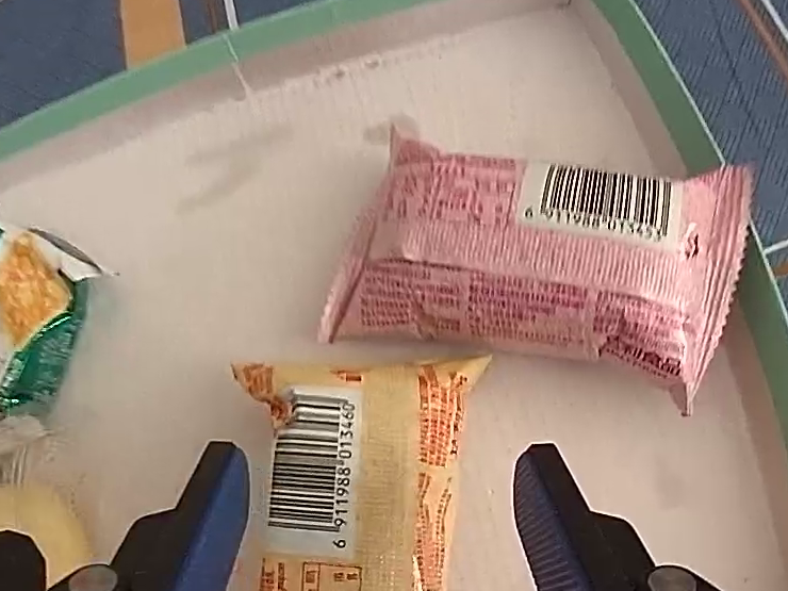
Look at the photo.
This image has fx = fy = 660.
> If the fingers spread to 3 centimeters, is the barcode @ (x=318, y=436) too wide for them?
No.
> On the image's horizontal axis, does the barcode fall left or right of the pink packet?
Left.
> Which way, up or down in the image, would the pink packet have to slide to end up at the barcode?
Down.
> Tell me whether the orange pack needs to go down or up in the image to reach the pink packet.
Up.
